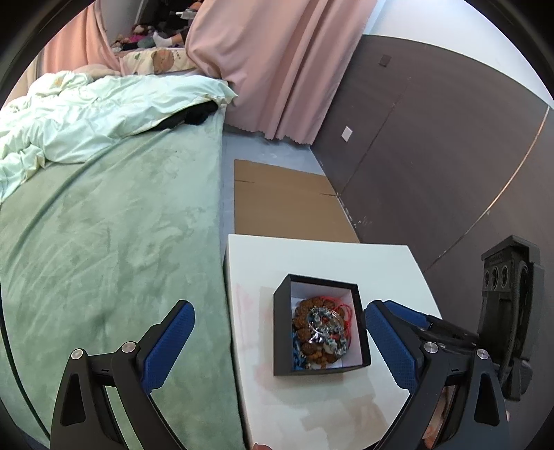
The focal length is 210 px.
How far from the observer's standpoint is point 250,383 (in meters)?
0.208

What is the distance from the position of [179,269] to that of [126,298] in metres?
0.087

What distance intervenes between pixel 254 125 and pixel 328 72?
2.353 ft

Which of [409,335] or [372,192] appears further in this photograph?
[372,192]

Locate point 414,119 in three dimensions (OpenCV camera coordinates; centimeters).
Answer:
(65.9, -58.9, 75.9)

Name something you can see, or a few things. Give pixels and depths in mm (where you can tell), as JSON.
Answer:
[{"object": "dark wall", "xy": [432, 155], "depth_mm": 697}, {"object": "small white table", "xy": [262, 262], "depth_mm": 325}, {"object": "pale duvet", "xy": [86, 114]}, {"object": "green cover", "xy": [103, 242], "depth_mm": 245}, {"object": "black open box", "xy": [282, 332], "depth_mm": 228}]

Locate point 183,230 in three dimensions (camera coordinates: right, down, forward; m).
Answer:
(-0.152, -0.017, 0.315)

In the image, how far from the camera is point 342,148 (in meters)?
1.326

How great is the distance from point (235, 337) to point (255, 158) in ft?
4.453

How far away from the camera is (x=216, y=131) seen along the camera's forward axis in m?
0.589

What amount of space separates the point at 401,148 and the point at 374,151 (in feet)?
0.656

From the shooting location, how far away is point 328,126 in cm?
149.3

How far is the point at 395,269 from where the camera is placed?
1.368ft

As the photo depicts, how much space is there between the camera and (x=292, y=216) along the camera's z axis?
3.678 ft

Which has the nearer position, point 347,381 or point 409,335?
point 409,335

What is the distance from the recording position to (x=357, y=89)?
1135mm

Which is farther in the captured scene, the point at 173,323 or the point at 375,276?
the point at 375,276

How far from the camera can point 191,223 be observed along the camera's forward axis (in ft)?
1.084
